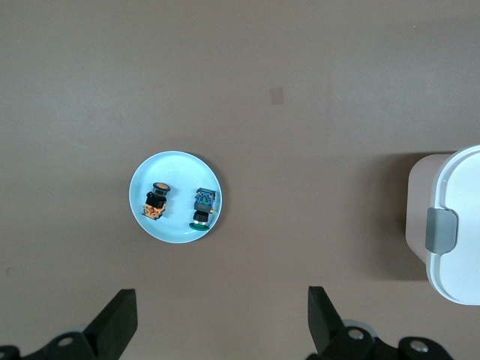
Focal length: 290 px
the box at (x=450, y=224) distance along gripper axis - 24.1 centimetres.
lateral move to align with the box at (x=450, y=224) - 30.3 centimetres to the right.
the orange switch at (x=156, y=203) separation from fingertips - 42.4 centimetres.
